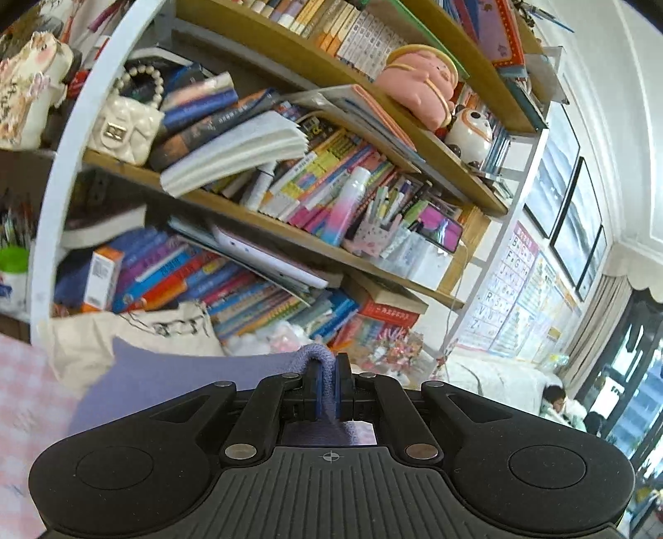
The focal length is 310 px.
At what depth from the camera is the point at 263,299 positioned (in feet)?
1.973

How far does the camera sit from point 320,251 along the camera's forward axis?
53.3 cm

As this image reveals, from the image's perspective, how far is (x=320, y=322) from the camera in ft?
2.163

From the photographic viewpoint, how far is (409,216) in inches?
22.79

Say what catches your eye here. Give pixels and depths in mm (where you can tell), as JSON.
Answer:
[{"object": "pink checked table", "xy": [25, 398]}, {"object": "crowded bookshelf", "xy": [290, 233], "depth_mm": 492}]

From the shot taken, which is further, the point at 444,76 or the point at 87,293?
the point at 444,76

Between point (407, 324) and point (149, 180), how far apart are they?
683 mm

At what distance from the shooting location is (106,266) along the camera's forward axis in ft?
1.287

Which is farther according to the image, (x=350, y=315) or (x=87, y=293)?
(x=350, y=315)

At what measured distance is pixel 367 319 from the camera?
2.434ft

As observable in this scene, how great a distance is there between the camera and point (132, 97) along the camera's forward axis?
0.320m

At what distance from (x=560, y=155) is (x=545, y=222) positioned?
1.246ft

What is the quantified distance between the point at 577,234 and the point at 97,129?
2.368 meters

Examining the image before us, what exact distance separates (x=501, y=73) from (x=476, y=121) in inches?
7.21

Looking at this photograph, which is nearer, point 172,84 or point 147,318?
point 172,84

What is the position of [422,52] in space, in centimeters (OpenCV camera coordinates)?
(17.1, -44.1, 44.6)

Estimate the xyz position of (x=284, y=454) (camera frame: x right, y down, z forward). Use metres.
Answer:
(-0.010, 0.036, 0.059)

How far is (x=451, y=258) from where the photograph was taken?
2.269ft
